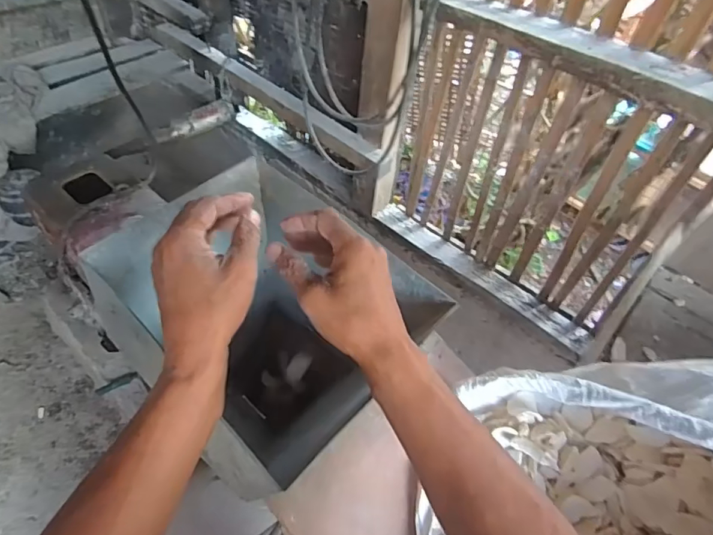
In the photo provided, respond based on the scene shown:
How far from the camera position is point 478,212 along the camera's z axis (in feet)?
4.18

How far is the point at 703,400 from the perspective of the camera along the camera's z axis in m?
0.49

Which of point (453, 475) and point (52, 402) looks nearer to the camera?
point (453, 475)

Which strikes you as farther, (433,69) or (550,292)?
(550,292)

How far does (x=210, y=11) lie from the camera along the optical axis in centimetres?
141.7

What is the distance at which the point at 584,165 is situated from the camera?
103.6 cm

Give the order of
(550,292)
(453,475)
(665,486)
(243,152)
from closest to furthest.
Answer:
(453,475) → (665,486) → (550,292) → (243,152)

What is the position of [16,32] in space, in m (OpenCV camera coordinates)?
(-1.262, -0.870, 1.719)

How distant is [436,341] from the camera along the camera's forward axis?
67.2 cm

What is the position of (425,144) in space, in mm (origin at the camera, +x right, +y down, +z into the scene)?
(175, -316, 1245)

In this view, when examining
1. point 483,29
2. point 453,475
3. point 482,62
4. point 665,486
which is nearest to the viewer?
point 453,475

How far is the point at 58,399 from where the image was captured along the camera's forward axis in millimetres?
1499

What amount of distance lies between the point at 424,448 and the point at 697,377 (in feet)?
1.13

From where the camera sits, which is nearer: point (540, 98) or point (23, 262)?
point (540, 98)

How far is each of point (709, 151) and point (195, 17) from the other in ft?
4.41

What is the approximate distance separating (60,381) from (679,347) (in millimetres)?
1685

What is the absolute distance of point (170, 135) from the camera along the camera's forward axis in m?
1.45

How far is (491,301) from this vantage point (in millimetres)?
1321

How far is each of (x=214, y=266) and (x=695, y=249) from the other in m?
0.87

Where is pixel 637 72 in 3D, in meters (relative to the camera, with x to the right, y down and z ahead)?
(0.442, -0.308, 0.783)

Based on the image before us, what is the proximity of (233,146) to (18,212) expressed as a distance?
0.74m

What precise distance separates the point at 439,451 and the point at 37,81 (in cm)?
188.1

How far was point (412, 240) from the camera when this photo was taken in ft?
4.62
